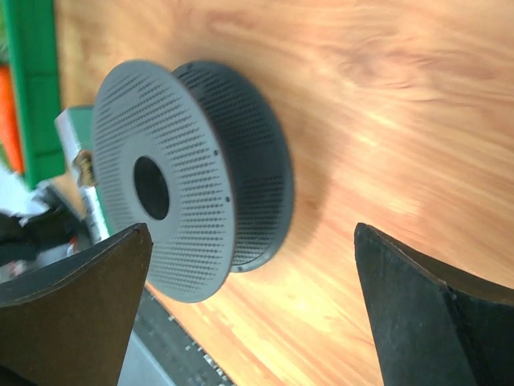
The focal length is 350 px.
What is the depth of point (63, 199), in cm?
63.0
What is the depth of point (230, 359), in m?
0.39
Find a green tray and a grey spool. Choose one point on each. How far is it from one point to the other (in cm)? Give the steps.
Green tray: at (41, 98), depth ≈ 50.3 cm
Grey spool: at (164, 164), depth ≈ 25.8 cm
Gap across the image ≈ 27.0 cm
Depth gap = 50.3 - 25.8 = 24.5 cm
Distance = sqrt(gap across the image^2 + depth gap^2) = sqrt(27.0^2 + 24.5^2) = 36.5 cm
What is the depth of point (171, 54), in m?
0.32
